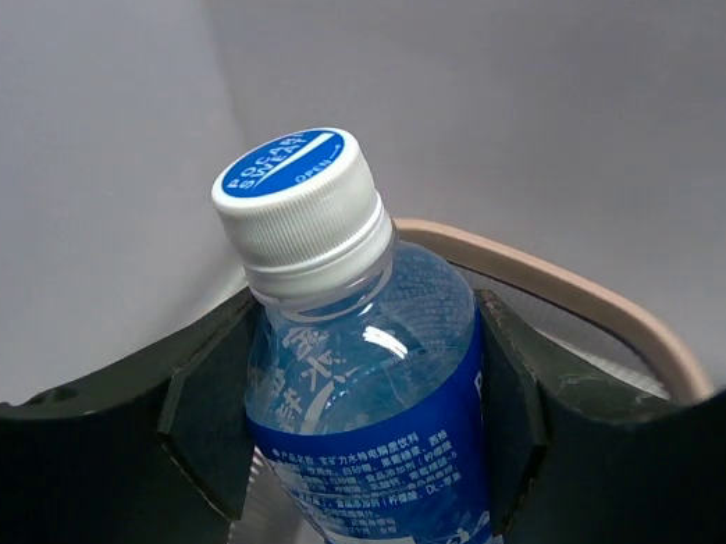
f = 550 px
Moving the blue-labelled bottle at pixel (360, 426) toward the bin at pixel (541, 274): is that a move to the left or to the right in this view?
Right
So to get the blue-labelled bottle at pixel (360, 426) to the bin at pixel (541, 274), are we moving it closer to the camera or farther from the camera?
Farther
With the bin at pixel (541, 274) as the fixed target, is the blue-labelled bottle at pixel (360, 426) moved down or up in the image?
Up
